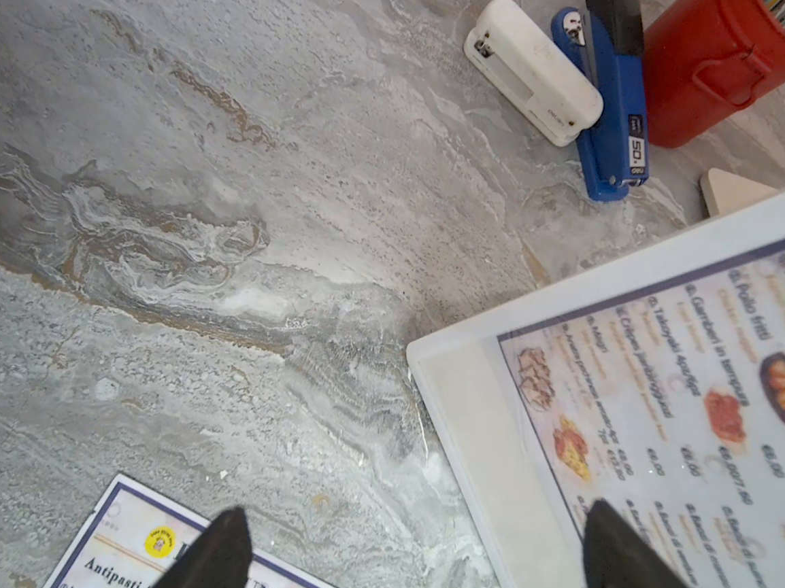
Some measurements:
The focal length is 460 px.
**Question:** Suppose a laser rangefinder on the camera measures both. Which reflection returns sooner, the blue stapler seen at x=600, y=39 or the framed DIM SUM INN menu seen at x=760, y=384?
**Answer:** the framed DIM SUM INN menu

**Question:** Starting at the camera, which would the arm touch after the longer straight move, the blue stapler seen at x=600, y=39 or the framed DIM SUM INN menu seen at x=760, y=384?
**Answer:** the blue stapler

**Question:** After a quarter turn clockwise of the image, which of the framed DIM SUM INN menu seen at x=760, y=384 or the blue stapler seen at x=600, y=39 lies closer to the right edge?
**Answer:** the blue stapler

